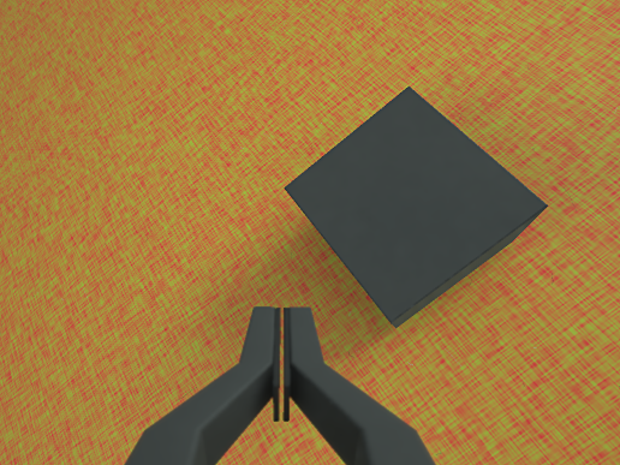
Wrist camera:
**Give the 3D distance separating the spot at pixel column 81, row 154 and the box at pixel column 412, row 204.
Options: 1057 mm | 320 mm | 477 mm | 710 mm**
320 mm

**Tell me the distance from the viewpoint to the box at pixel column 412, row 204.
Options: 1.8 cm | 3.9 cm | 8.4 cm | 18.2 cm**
18.2 cm

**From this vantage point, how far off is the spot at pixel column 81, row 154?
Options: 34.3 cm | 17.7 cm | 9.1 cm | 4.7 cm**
34.3 cm

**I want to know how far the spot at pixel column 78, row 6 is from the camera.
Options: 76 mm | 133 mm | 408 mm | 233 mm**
408 mm

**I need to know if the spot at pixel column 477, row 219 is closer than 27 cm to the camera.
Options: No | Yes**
Yes

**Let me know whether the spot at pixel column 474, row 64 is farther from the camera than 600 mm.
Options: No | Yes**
No

